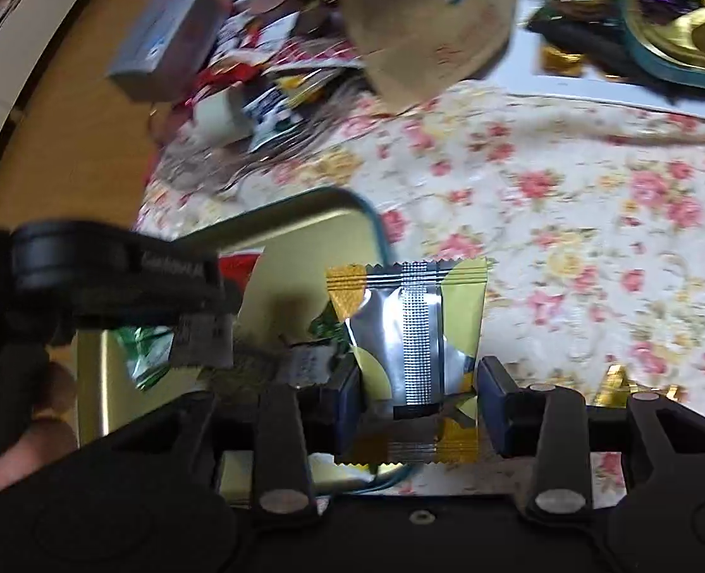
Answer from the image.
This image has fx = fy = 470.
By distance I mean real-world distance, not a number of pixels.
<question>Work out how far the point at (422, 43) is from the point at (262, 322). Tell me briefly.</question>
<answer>Straight line: 24.3 centimetres.</answer>
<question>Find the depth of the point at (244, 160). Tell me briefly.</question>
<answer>About 37.6 centimetres.</answer>
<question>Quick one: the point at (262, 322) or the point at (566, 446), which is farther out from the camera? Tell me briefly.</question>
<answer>The farther one is the point at (262, 322).</answer>
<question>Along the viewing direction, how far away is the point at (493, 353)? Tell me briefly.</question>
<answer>Its depth is about 29.2 centimetres.</answer>
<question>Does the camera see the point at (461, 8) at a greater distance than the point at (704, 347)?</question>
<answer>yes</answer>
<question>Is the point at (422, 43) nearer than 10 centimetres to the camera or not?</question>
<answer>no</answer>
